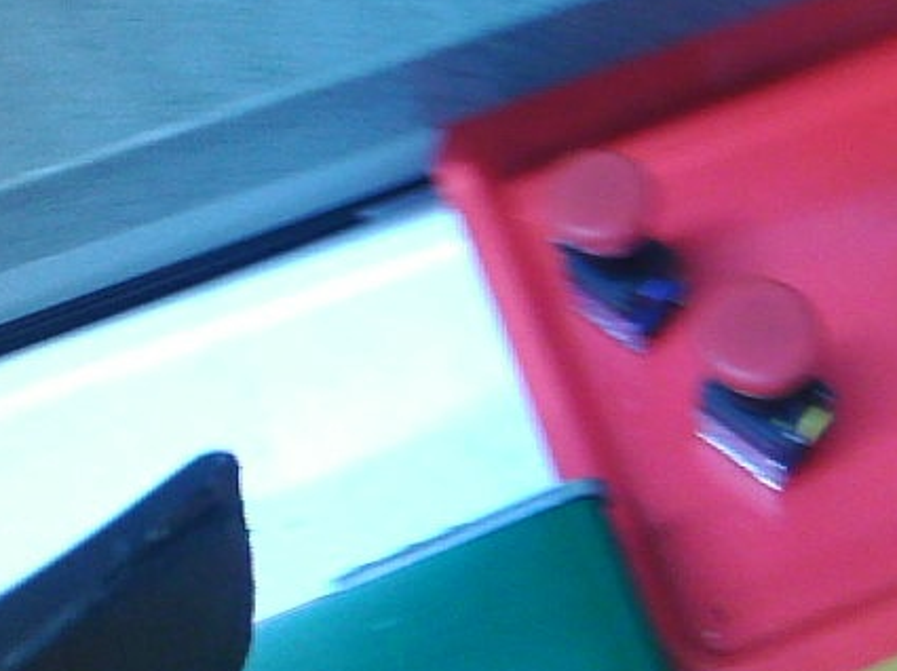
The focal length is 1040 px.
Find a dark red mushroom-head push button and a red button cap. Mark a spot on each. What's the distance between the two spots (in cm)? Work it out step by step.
Dark red mushroom-head push button: pixel (765, 406), depth ≈ 32.7 cm
Red button cap: pixel (602, 188), depth ≈ 34.4 cm
Offset in the image plane ≈ 8.6 cm
Depth offset = 34.4 − 32.7 = 1.7 cm
Distance = √(offset in the image plane² + depth offset²) = √(8.6² + 1.7²) = 8.8 cm
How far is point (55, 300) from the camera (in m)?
0.434
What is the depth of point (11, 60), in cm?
38.6
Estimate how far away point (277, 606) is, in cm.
36.1
